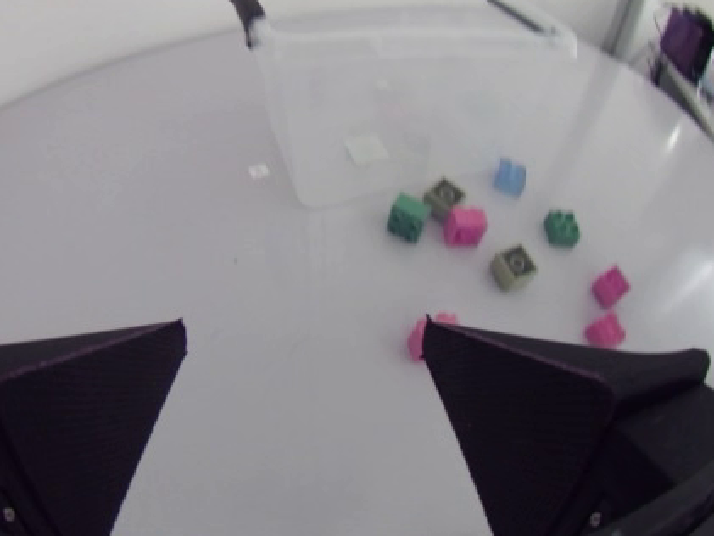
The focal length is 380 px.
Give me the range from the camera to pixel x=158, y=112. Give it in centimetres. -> 41.7 cm
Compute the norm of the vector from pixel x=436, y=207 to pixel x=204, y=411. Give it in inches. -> 10.4 in
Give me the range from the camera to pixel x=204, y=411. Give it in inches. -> 9.7 in
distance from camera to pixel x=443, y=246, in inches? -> 13.6 in
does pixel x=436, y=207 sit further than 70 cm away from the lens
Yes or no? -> no
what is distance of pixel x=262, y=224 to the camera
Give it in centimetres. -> 33.8 cm
